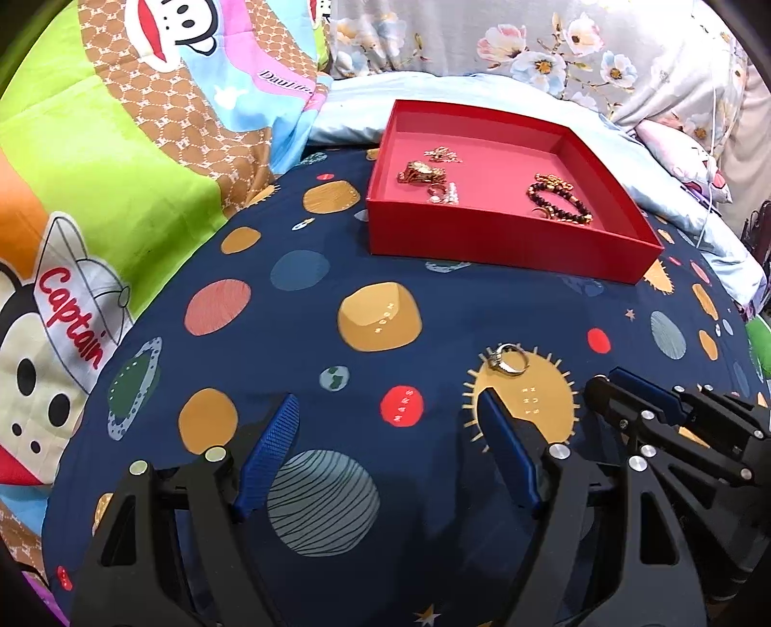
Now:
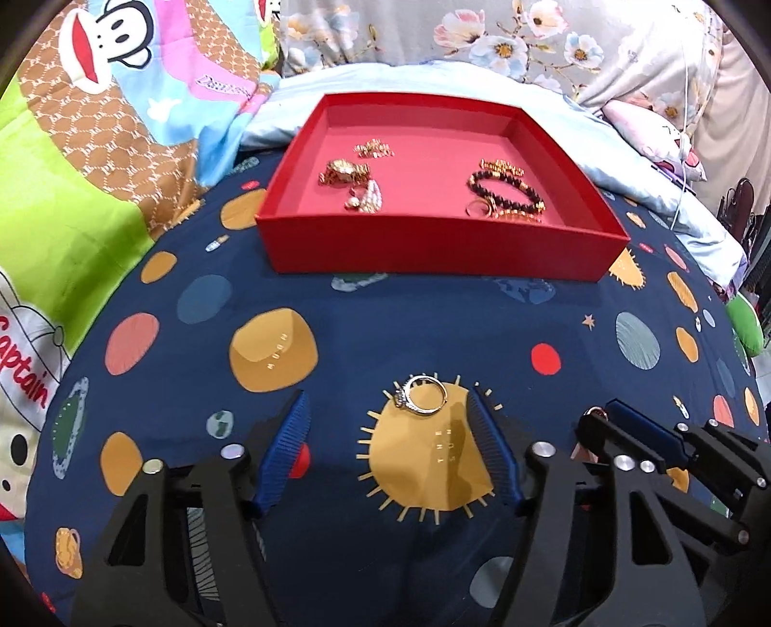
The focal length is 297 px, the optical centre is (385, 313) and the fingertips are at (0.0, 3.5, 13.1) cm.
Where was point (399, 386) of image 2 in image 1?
[491, 352]
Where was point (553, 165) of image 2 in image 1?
[598, 182]
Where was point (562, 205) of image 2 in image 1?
[605, 218]
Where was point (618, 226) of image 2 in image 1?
[653, 236]
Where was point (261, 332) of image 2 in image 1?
[368, 300]
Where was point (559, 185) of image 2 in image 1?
[603, 200]
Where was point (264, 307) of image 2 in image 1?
[370, 280]
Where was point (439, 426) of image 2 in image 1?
[525, 384]
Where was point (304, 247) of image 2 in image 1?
[406, 231]
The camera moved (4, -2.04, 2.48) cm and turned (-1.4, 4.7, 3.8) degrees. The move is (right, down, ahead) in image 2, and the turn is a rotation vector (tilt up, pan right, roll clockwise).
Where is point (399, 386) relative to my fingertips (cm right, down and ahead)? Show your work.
Same point in image 1: (491, 352)
Lens distortion: too large to triangulate
Estimated depth ≈ 13.5 cm
Right of the camera = (x − centre x) × depth ÷ focal length = (399 − 385) × 13.5 ÷ 297 = 0.6 cm
Down from the camera = (y − centre y) × depth ÷ focal length = (386 − 313) × 13.5 ÷ 297 = 3.3 cm
From the fingertips = (right, down, depth) − fingertips = (0.6, 3.3, 13.5) − (0.0, 3.5, 13.1) = (0.6, -0.2, 0.4) cm
Between the fingers? yes
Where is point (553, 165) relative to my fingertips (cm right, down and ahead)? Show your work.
Same point in image 1: (598, 182)
Lens distortion: too large to triangulate
Estimated depth ≈ 23.1 cm
Right of the camera ≈ 16.5 cm
Down from the camera ≈ -14.5 cm
From the fingertips = (right, down, depth) − fingertips = (16.5, -14.5, 23.1) − (0.0, 3.5, 13.1) = (16.5, -18.0, 10.0) cm
Between the fingers? no
